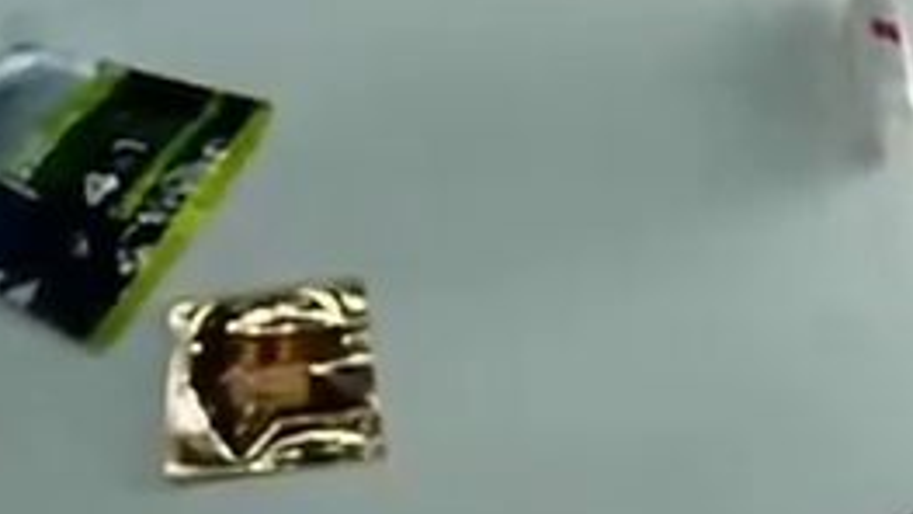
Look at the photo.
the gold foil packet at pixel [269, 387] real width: 2.5in
